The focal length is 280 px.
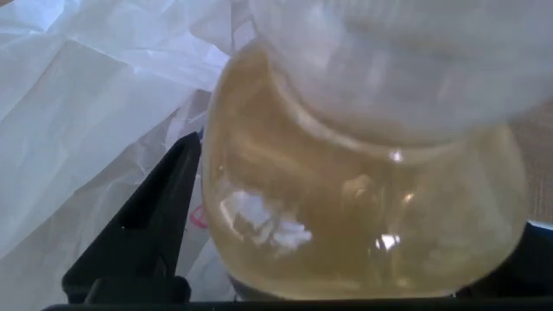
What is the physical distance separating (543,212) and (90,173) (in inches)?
12.80

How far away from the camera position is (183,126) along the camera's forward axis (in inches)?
8.74

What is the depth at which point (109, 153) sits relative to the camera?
0.656ft

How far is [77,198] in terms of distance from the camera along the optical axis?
0.624ft

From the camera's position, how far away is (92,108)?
0.19 m

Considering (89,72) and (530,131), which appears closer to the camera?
(89,72)

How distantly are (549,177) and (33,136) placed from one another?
1.222 feet

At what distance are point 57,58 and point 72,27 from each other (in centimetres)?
2.3

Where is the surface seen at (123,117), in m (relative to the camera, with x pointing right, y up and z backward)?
(-0.111, 0.026, -0.205)

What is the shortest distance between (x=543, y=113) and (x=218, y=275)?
0.961ft

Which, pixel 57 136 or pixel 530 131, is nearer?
pixel 57 136

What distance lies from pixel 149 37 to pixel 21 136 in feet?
0.33

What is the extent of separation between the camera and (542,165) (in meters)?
0.22

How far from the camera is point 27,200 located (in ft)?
0.57

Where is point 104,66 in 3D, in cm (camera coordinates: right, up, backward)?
(-11.7, 5.9, -19.0)

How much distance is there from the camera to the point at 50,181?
18.1 centimetres

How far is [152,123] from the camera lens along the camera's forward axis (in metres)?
0.21

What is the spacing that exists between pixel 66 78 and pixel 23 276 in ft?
0.41

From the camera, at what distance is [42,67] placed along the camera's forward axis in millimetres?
172

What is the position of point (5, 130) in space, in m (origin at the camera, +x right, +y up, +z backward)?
(-0.164, 0.013, -0.169)
